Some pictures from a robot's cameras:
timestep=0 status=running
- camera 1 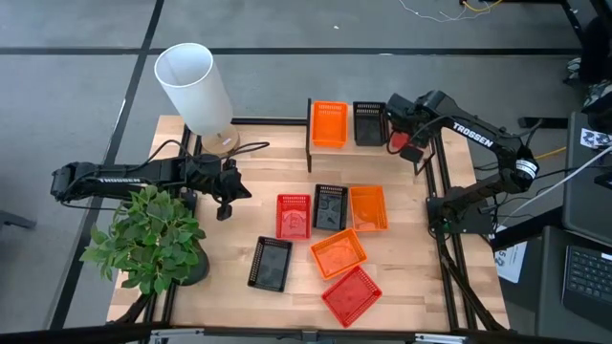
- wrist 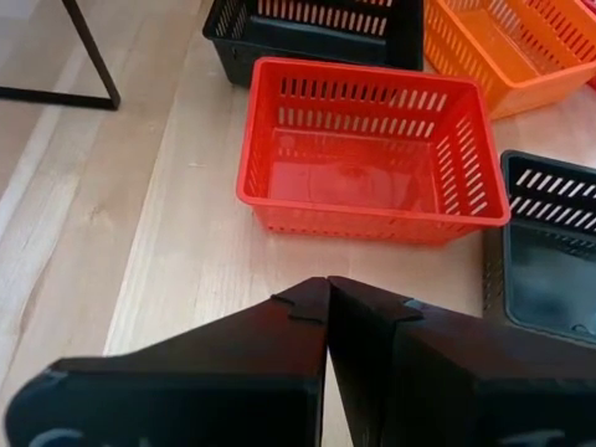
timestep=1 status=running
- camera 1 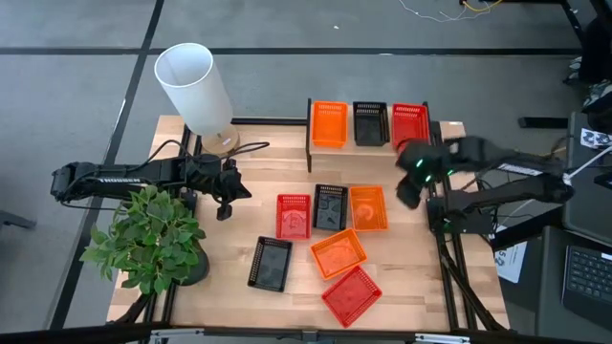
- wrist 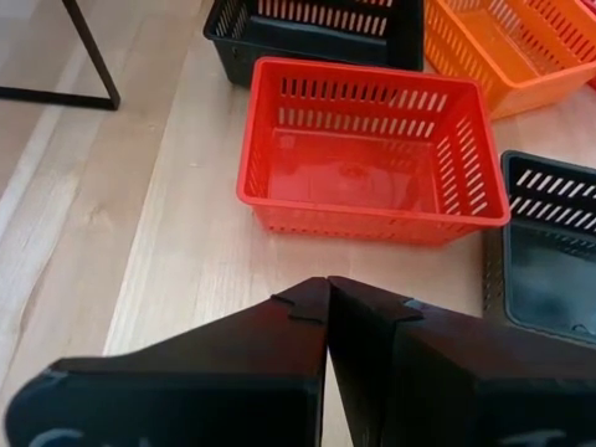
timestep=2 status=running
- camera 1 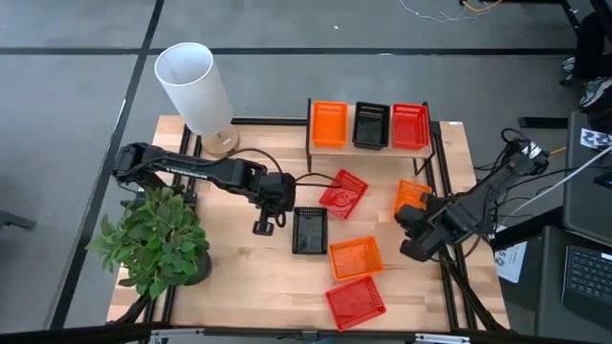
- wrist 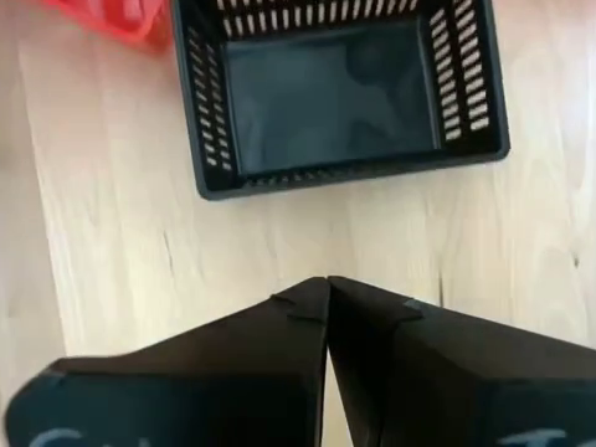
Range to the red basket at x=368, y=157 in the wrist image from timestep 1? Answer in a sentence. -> Its depth is about 0.313 m.
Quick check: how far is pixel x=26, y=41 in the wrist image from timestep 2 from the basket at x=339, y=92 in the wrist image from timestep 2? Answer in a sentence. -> That's roughly 0.199 m.
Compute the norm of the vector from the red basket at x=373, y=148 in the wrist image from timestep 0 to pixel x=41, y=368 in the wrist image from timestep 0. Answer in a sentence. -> I'd say 0.265 m.
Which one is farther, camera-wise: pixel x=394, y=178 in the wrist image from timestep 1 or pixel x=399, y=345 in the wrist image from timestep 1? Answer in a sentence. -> Pixel x=394, y=178 in the wrist image from timestep 1 is deeper.
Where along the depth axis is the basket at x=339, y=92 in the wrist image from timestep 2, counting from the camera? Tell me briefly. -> 0.247 m from the camera.
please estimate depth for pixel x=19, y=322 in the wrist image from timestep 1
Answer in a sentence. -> I'd say 0.231 m.
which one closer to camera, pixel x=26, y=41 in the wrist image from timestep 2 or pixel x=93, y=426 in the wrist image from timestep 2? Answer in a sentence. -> That's pixel x=93, y=426 in the wrist image from timestep 2.
